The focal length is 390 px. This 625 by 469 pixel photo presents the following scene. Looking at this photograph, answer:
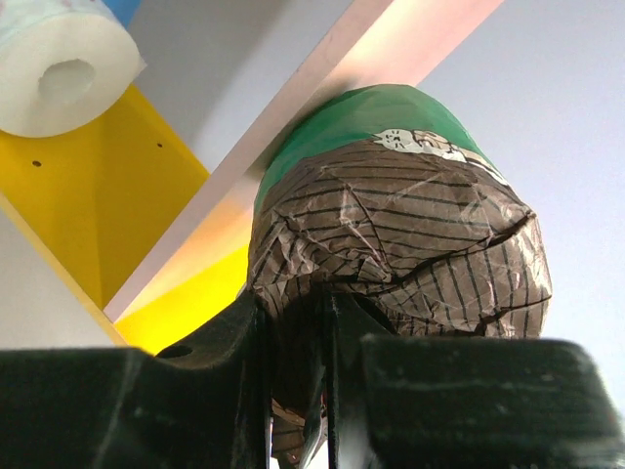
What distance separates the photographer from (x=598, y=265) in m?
0.44

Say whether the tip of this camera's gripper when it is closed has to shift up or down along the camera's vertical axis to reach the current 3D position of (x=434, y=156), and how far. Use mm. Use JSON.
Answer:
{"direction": "up", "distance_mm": 39}

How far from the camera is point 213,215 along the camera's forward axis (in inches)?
7.93

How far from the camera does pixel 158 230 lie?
31.8cm

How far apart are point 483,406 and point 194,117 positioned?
55.9 centimetres

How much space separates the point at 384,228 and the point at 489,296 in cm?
3.6

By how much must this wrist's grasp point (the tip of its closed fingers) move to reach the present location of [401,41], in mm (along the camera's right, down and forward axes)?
(42, -108, 34)

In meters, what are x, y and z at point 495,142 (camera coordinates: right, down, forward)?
(0.202, -0.103, 0.440)

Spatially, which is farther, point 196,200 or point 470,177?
point 196,200

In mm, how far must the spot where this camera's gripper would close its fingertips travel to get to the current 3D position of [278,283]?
41

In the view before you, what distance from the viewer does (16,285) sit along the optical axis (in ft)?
1.45

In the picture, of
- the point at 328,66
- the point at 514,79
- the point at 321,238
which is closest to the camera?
the point at 321,238

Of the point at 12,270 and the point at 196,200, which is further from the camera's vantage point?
the point at 12,270

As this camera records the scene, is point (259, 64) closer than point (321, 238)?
No

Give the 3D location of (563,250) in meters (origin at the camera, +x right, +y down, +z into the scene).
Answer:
(0.287, 0.022, 0.448)

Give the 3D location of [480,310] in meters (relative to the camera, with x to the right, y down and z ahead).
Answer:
(0.046, 0.022, 0.109)

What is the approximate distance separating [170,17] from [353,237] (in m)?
0.52

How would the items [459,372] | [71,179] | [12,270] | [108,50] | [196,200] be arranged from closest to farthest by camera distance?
[459,372]
[196,200]
[108,50]
[71,179]
[12,270]

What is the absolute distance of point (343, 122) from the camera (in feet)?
0.45

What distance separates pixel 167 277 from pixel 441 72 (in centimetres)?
37.2

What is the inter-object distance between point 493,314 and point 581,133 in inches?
15.68

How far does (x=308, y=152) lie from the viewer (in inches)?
5.01

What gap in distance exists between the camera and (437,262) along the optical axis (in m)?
0.11

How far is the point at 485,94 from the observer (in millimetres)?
430

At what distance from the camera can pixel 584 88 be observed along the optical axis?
395 millimetres

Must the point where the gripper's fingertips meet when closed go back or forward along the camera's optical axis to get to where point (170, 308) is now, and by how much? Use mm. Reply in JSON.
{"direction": "forward", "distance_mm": 140}

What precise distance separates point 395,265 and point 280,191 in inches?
1.58
